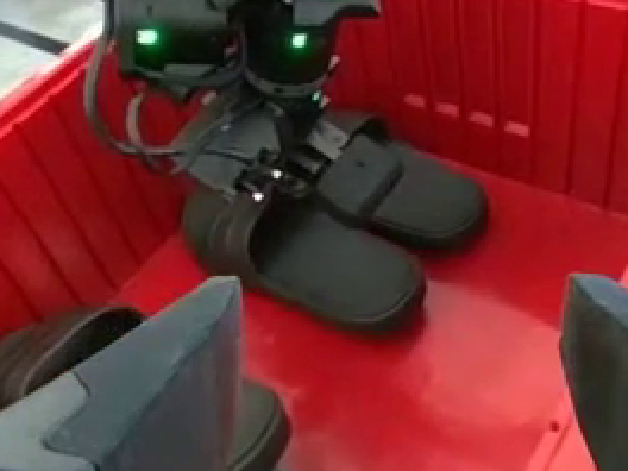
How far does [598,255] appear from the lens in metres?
0.593

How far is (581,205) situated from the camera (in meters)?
0.629

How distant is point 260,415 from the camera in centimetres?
43.1

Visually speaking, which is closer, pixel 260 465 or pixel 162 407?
pixel 162 407

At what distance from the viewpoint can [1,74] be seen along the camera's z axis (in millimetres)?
2903

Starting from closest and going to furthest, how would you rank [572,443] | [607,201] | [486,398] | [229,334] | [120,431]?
[120,431]
[229,334]
[572,443]
[486,398]
[607,201]

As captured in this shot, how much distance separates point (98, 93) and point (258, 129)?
14.9 cm

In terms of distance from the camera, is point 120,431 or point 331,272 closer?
point 120,431

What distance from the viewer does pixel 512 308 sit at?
583 millimetres

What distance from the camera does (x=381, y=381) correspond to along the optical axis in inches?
22.39

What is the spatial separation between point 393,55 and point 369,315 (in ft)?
0.719

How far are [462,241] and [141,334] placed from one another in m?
0.544

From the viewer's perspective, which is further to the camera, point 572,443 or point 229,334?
point 572,443

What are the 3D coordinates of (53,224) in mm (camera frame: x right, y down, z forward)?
(-191, -9, 572)

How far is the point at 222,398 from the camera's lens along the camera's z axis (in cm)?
9.7

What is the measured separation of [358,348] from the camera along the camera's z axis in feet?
1.941

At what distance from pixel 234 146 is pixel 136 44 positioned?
0.294 ft

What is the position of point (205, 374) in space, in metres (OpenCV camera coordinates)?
(-0.012, 0.015, 0.087)

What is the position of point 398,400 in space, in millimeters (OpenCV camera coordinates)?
(60, 116, 555)

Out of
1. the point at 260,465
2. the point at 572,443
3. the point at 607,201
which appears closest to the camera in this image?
the point at 572,443

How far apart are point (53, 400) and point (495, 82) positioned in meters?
0.560

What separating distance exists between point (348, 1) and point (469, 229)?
248 millimetres

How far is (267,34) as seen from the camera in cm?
43.6
